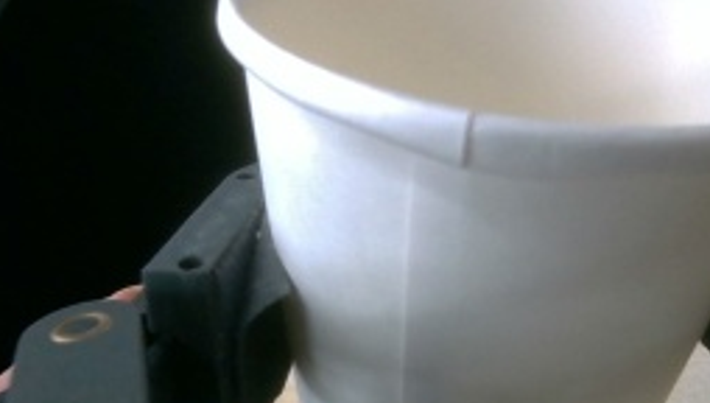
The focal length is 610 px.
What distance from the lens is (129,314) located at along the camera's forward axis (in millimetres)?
69

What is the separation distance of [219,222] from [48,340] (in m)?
0.022

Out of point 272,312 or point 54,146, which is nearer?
point 272,312

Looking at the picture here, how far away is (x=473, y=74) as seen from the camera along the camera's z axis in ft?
0.302

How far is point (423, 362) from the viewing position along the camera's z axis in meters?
0.064

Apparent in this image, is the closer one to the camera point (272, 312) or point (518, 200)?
point (518, 200)

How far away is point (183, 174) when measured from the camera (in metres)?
1.132

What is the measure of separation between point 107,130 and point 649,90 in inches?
43.81

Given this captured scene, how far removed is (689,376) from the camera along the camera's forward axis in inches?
6.33

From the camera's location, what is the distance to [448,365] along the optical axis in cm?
6.3

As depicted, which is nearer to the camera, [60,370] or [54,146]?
[60,370]

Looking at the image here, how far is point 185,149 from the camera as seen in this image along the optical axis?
1150 millimetres

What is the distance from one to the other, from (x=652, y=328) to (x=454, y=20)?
5.2cm

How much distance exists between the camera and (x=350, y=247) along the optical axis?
60 mm

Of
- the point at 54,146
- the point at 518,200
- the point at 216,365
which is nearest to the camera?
the point at 518,200

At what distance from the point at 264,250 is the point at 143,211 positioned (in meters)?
1.061

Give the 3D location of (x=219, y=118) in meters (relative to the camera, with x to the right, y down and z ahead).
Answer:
(-0.254, -0.160, 1.195)

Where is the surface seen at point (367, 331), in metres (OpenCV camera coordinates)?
(0.002, 0.014, 0.066)

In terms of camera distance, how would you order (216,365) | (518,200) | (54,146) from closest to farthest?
(518,200), (216,365), (54,146)

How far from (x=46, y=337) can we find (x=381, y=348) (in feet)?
0.112

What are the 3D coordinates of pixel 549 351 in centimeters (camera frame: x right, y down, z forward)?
(1.9, 1.5, 6.0)

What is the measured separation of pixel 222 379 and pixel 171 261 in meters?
0.014

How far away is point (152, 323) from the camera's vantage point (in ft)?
0.229
